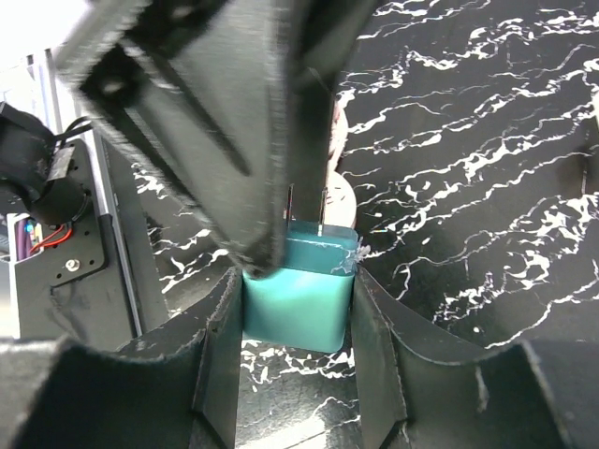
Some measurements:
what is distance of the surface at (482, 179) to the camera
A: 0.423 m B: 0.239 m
A
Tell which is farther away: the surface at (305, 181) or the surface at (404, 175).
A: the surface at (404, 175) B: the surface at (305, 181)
A
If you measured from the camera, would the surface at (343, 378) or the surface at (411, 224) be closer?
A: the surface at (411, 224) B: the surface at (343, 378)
B
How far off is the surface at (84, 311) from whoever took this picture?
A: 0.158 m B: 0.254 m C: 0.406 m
C
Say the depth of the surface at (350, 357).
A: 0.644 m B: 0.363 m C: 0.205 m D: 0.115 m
B
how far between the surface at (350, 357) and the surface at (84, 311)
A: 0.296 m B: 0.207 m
A
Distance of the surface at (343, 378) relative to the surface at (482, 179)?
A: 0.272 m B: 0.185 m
A
